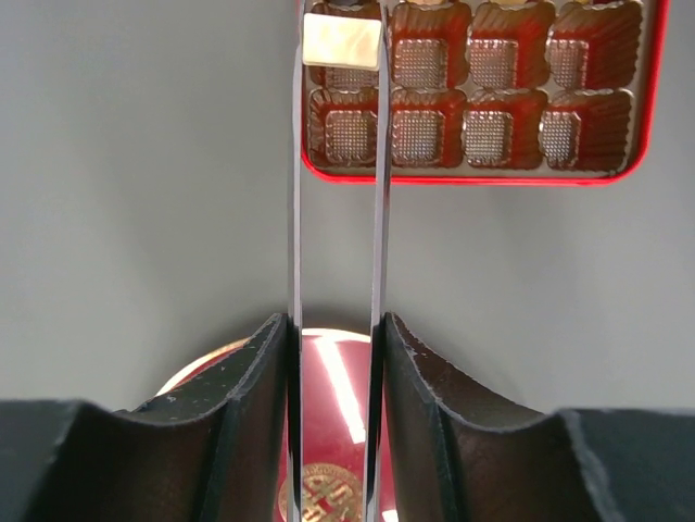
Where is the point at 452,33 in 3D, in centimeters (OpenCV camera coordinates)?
(6.2, -13.6, 24.9)

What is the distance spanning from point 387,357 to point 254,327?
20.1 centimetres

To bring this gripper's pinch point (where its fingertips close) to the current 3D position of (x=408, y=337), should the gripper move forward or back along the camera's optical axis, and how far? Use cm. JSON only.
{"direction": "back", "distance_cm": 3.2}

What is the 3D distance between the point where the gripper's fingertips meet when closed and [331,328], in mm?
138

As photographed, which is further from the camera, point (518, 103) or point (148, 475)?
point (518, 103)

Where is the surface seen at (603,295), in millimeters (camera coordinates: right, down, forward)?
(177, 21, 292)

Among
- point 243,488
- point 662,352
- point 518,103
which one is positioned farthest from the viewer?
point 662,352

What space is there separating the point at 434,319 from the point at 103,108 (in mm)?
270

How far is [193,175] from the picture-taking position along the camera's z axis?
29.1cm

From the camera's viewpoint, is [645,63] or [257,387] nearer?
[257,387]

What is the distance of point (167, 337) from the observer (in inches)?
12.35

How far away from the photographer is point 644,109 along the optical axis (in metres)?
0.22

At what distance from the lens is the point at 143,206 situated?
0.973ft

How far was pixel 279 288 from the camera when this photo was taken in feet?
0.99

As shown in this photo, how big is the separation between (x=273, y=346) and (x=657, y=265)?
0.961ft

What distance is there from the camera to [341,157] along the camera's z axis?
27.8cm

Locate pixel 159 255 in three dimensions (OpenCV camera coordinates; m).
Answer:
(-0.134, -0.007, 0.302)

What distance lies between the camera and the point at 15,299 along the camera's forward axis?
0.31m

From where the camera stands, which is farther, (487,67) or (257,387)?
(487,67)

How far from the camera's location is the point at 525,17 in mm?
233

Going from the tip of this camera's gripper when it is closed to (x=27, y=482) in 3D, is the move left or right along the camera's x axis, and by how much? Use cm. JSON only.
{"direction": "left", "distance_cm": 1.9}

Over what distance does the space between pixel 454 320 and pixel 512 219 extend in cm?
8.0

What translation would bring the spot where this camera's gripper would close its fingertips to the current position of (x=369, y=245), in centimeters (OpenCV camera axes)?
(1.9, -3.3, 14.5)

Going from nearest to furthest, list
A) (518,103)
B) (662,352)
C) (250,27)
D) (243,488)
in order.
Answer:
(243,488)
(518,103)
(250,27)
(662,352)

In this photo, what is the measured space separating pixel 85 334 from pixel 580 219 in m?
0.36

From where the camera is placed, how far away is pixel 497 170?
22.8 centimetres

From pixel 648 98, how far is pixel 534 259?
114mm
